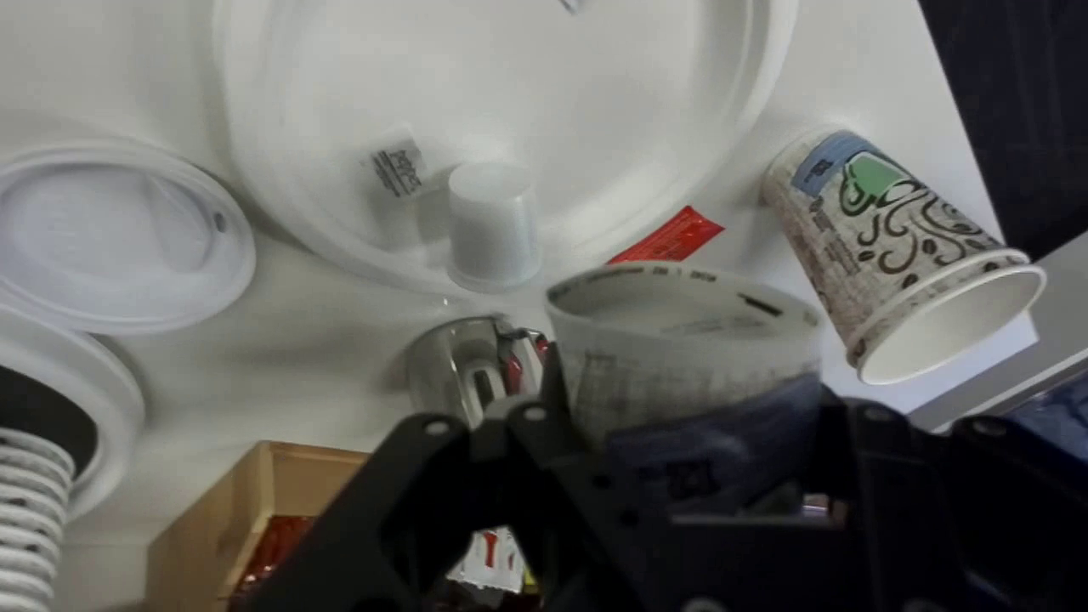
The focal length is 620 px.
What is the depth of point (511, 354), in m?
0.363
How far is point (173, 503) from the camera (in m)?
0.436
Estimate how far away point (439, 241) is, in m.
0.304
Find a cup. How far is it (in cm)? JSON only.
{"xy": [923, 286], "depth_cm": 26.6}
